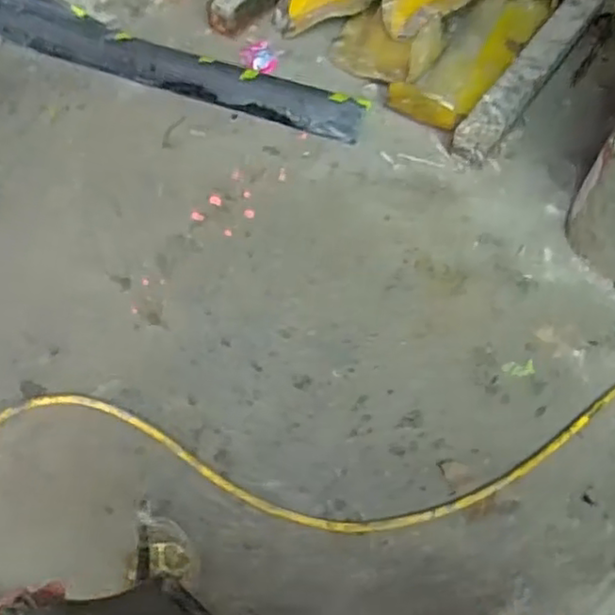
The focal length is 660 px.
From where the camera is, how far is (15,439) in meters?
0.738

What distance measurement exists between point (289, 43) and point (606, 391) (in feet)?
2.390

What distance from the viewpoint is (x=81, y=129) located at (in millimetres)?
993

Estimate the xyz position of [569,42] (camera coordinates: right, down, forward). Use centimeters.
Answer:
(41.4, -41.8, 104.5)

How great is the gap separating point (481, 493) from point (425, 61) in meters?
0.645

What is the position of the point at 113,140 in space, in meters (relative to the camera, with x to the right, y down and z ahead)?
(-0.282, -0.243, 0.980)

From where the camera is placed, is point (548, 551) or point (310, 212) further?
point (310, 212)

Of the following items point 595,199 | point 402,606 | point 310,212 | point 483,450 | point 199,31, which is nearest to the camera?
point 402,606

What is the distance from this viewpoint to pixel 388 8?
3.403ft

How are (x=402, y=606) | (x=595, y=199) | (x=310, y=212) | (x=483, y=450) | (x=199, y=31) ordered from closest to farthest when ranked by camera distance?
(x=402, y=606) < (x=483, y=450) < (x=595, y=199) < (x=310, y=212) < (x=199, y=31)

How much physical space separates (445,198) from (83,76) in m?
0.587

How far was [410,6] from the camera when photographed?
102.8cm

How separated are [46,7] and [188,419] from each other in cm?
76.0

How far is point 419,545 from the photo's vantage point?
67.6 cm

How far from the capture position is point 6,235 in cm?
88.6

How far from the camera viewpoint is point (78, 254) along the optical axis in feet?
2.852

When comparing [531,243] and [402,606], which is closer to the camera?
[402,606]

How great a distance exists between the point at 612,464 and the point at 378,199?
1.490ft

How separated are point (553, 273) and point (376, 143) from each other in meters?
0.319

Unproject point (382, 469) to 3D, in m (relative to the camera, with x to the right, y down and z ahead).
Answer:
(0.083, 0.179, 0.727)

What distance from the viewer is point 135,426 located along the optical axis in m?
0.745

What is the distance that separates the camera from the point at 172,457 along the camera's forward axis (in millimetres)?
727

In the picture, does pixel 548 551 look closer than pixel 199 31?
Yes
